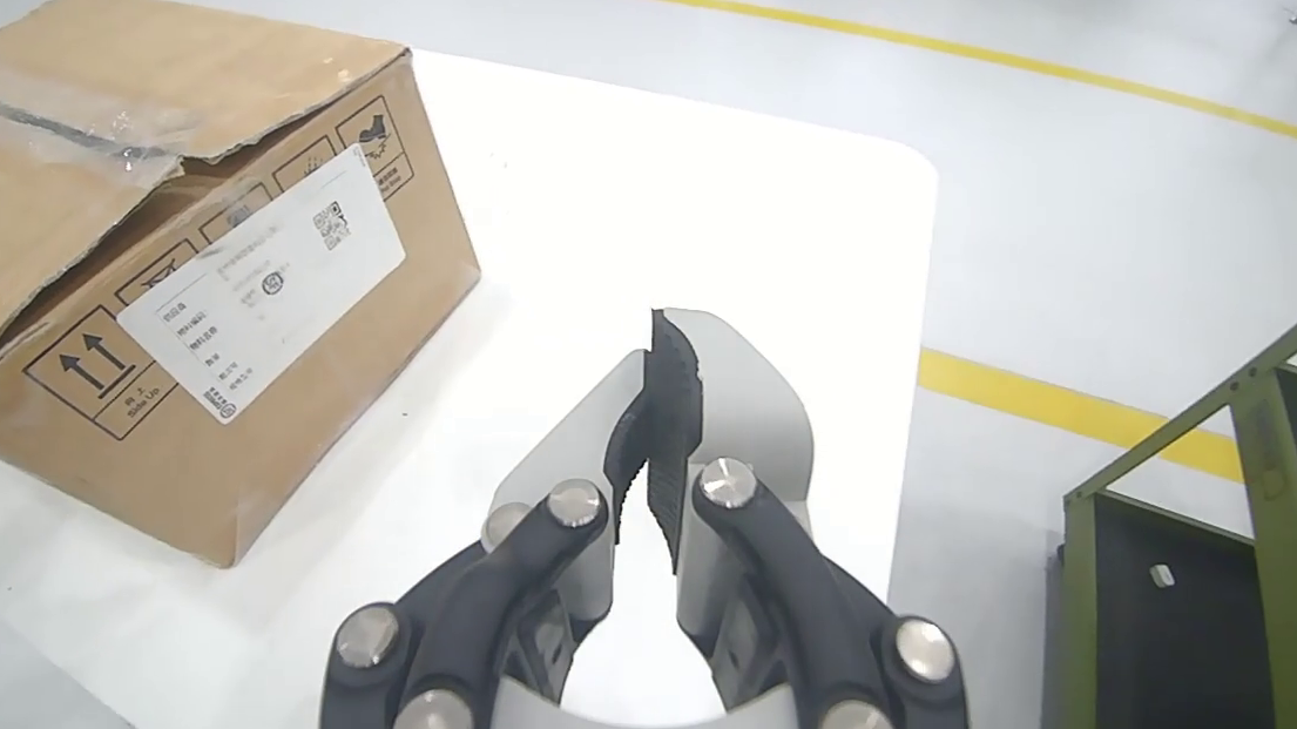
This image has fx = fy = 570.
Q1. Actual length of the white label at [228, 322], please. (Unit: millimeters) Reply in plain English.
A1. The length of the white label at [228, 322] is about 129 mm.

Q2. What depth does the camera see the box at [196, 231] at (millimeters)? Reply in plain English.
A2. The camera sees the box at [196, 231] at a depth of 224 mm.

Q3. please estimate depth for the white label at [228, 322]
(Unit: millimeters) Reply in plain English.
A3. The photo places the white label at [228, 322] at a depth of 250 mm.

